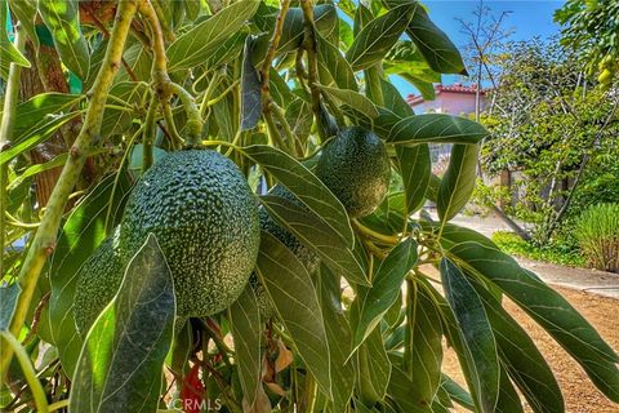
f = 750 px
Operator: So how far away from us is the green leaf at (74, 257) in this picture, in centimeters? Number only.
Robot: 66.9
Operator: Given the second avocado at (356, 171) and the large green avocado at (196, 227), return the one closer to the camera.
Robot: large green avocado
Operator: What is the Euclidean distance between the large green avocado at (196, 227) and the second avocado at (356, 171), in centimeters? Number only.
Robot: 21.1
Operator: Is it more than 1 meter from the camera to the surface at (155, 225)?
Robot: No.
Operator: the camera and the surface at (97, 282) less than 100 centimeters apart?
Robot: Yes.
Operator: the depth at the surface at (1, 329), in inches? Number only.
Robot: 19.6
